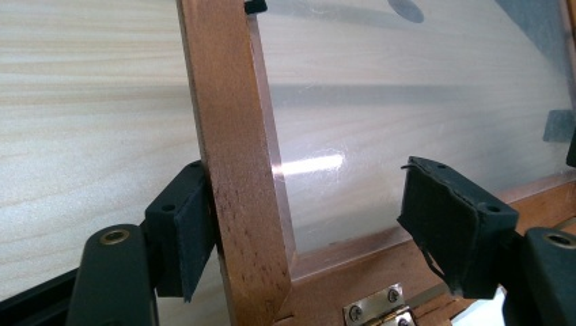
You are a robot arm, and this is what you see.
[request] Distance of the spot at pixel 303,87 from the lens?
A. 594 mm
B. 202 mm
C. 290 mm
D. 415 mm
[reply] B
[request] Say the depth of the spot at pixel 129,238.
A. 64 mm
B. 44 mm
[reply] A
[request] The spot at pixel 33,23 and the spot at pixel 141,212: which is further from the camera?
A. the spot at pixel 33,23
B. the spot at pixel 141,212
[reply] A
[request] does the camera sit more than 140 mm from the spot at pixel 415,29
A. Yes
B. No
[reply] A
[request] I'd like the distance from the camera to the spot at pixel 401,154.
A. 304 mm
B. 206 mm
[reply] B
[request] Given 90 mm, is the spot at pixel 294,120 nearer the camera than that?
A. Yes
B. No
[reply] B
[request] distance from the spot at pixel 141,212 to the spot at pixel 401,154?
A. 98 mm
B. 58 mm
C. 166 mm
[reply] C
